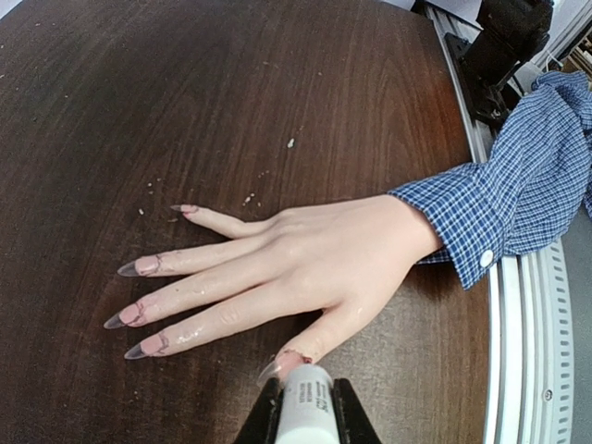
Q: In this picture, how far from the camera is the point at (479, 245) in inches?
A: 7.3
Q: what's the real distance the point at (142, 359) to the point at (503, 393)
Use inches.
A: 10.4
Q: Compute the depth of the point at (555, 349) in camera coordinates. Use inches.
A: 8.5
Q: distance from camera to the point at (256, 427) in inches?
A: 2.6
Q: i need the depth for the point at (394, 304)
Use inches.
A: 8.1
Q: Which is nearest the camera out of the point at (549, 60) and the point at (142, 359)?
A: point at (142, 359)
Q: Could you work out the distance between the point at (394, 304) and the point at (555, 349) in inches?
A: 7.4
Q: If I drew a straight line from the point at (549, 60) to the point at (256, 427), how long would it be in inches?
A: 29.8
